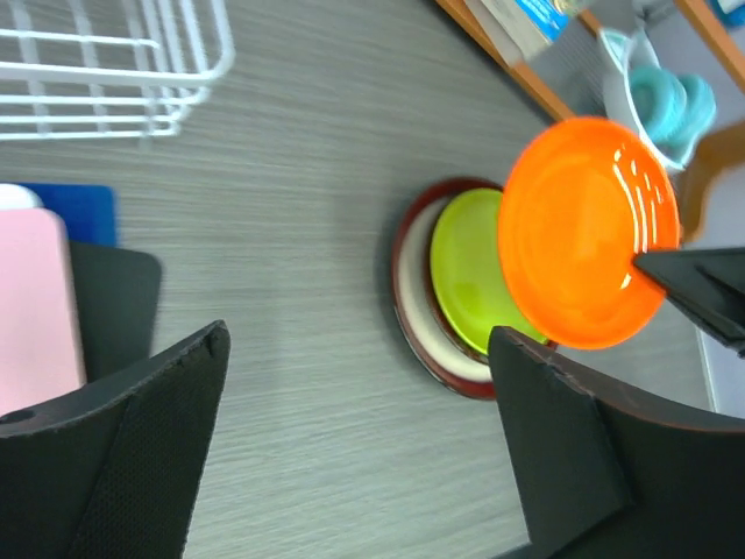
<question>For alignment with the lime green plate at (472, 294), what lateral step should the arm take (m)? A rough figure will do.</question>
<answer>That's 0.09 m to the right.</answer>
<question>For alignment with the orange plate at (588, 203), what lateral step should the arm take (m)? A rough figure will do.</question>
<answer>That's 0.15 m to the right.</answer>
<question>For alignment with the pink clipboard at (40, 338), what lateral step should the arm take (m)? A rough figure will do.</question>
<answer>That's 0.18 m to the left.</answer>
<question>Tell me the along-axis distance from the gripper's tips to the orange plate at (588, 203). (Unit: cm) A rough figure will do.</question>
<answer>Roughly 16 cm.</answer>
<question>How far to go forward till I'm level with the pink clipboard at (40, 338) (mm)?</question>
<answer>Approx. 53 mm.</answer>
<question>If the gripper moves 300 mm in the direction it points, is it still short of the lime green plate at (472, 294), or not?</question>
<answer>no</answer>
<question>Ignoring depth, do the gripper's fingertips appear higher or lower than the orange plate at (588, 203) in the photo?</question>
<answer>In the photo, the gripper's fingertips appear lower than the orange plate at (588, 203).</answer>
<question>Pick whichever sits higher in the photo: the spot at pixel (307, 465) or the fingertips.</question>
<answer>In the photo, the fingertips appear higher than the spot at pixel (307, 465).</answer>
